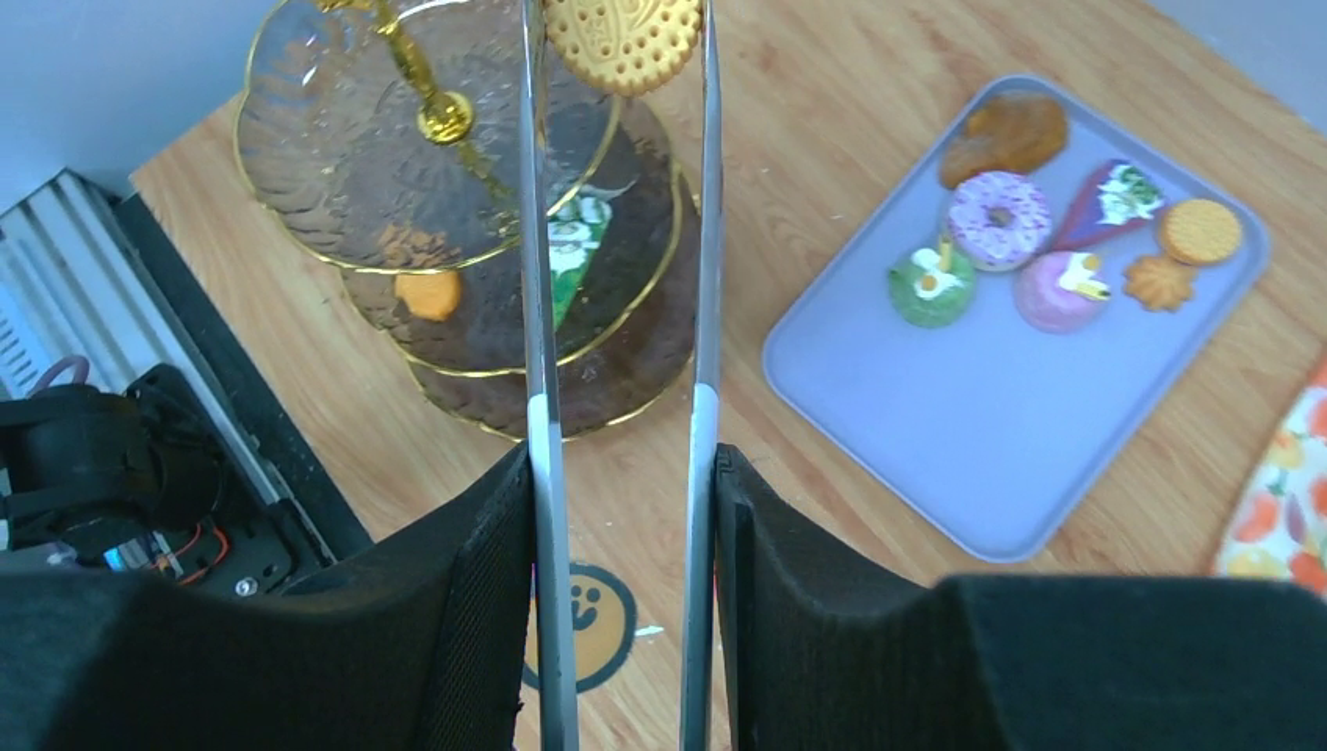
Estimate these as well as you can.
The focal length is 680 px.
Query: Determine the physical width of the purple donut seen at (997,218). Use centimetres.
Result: ~6.7 centimetres.
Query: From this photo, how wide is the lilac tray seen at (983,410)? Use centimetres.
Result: ~30.8 centimetres.
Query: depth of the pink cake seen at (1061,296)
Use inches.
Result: ~17.2 inches.
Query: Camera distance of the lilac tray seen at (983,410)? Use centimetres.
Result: ~45.4 centimetres.
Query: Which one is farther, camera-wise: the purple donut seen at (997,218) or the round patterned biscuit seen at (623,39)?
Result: The purple donut.
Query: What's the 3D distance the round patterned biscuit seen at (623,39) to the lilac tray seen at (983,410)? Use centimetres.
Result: ~36.5 centimetres.
